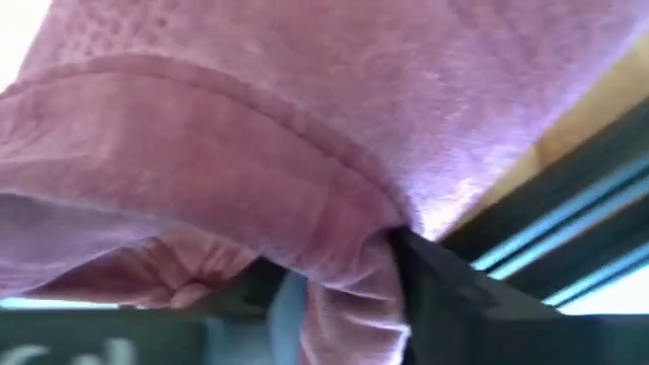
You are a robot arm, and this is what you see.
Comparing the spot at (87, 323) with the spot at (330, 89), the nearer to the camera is the spot at (87, 323).
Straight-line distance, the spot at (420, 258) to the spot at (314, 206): 29 millimeters.
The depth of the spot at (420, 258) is 80 millimeters.
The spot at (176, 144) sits 72 millimeters from the camera.
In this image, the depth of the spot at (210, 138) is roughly 73 millimeters.
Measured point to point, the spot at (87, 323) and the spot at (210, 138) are 45 millimeters apart.
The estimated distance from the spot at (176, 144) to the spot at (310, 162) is 30 millimeters.
